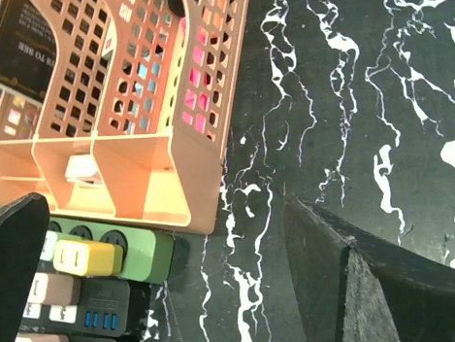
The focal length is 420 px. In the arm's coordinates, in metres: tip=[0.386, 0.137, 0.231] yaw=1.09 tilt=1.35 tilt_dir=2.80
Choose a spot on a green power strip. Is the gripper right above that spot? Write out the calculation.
Green power strip: pixel (150, 245)
Going straight down, the gripper lands at: (321, 277)
Offset right in the picture ≈ -0.137 m
Offset up in the picture ≈ 0.037 m
Picture right, in the arm's axes = (cos(yaw), sin(yaw)) = (cos(1.09), sin(1.09)) = (0.462, 0.887)
Picture up, in the arm's axes = (-sin(yaw), cos(yaw)) = (-0.887, 0.462)
Move = offset right × picture right + offset up × picture up = -0.137 × (0.462, 0.887) + 0.037 × (-0.887, 0.462) = (-0.096, -0.104) m
Goal = tip + move = (0.386, 0.137) + (-0.096, -0.104) = (0.290, 0.033) m
Distance to move = √((-0.096)² + (-0.104)²) = 0.142 m
Lined up (within 0.02 m)? 0.142 ≥ 0.02, so no
